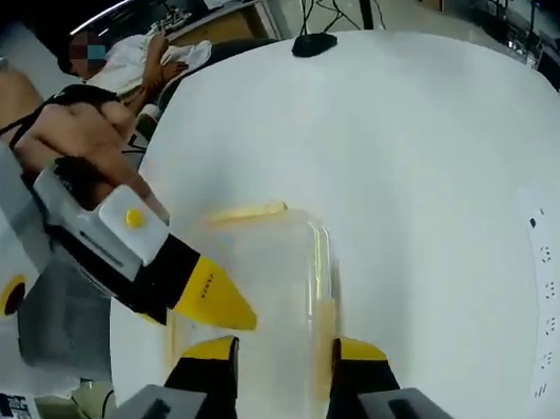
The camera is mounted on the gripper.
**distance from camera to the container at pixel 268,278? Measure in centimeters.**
19.4 cm

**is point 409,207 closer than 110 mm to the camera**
no

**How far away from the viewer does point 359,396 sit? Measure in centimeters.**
4.9 cm

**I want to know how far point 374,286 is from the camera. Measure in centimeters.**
16.4 cm

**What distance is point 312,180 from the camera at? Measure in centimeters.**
22.7 cm

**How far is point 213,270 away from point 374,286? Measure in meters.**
0.134 m

